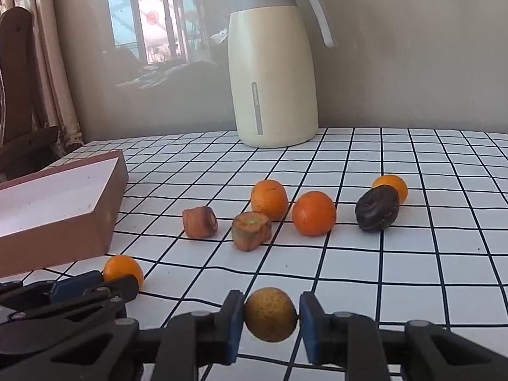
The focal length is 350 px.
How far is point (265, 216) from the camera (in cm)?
30.0
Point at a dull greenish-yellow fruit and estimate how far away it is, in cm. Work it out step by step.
Position in the image: (272, 313)
Opposite edges: (271, 287), (271, 342)
Span in pixels = 342 - 287 = 55 px
Physical span ≈ 2.1 cm
Depth = focal length × physical span / span in pixels = 350 × 2.1 / 55 = 13.4 cm
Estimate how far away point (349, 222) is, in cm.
31.8
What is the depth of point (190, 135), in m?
0.656
